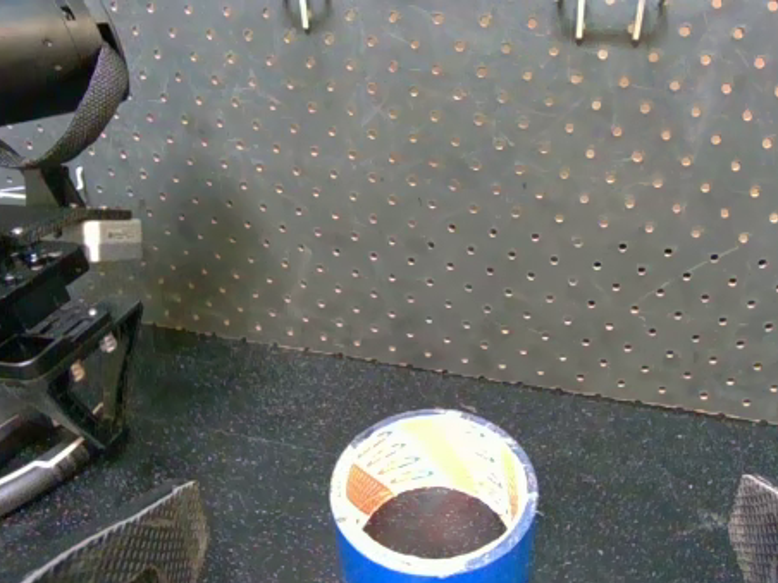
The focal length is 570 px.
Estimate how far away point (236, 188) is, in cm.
37.4
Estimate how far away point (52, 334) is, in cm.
25.2
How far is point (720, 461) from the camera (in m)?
0.32
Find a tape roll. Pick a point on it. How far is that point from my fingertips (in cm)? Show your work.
Where the fingertips would meet: pixel (472, 488), depth ≈ 9.9 cm
Tape roll: pixel (432, 447), depth ≈ 28.9 cm
Ahead = object depth − fingertip depth = 28.9 − 9.9 = 19.0 cm
Right of the fingertips ≈ -1.9 cm
Down from the fingertips ≈ 3.8 cm
Straight-line distance = √(ahead² + right² + down²) = √(19.0² + (-1.9)² + 3.8²) = 19.5 cm
